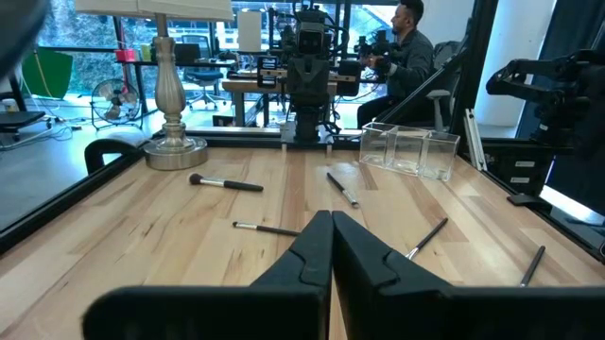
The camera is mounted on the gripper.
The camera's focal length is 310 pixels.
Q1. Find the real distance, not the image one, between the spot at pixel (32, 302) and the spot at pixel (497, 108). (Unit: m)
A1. 4.02 metres

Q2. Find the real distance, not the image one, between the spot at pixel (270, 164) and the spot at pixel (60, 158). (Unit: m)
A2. 3.22 metres

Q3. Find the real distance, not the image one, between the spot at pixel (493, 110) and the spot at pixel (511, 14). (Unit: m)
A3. 0.97 metres

